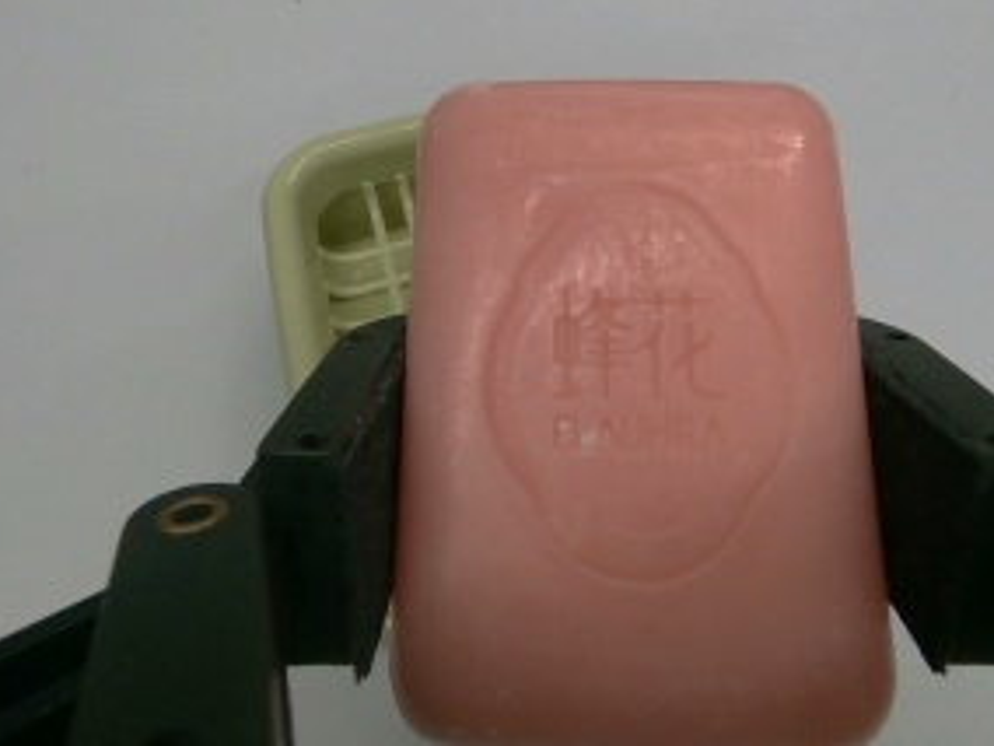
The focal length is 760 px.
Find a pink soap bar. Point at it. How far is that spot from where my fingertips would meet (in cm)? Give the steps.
Where the fingertips would meet: at (604, 376), depth ~ 11.4 cm
Pink soap bar: at (638, 576), depth ~ 7.5 cm
Forward = object depth - fingertip depth = 7.5 - 11.4 = -3.9 cm
Right of the fingertips ~ 0.0 cm
Down from the fingertips ~ 1.7 cm
Total distance = sqrt(forward**2 + right**2 + down**2) = sqrt((-3.9)**2 + 0.0**2 + 1.7**2) = 4.3 cm
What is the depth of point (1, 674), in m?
0.060
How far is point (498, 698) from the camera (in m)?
0.074
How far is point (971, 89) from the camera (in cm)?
23.1
